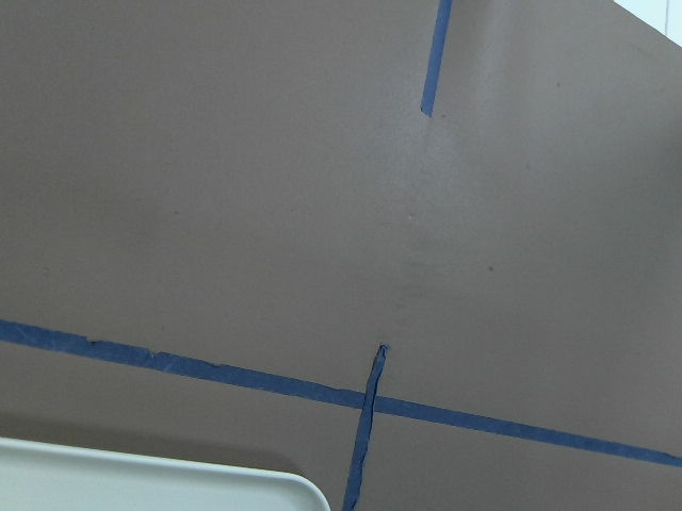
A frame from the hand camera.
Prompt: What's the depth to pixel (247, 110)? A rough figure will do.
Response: 12 inches or so.

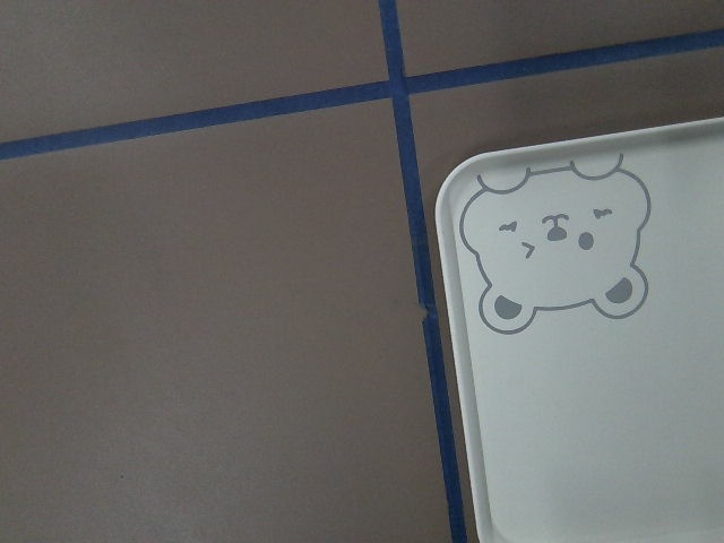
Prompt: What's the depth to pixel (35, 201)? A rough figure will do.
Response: 13 inches or so.

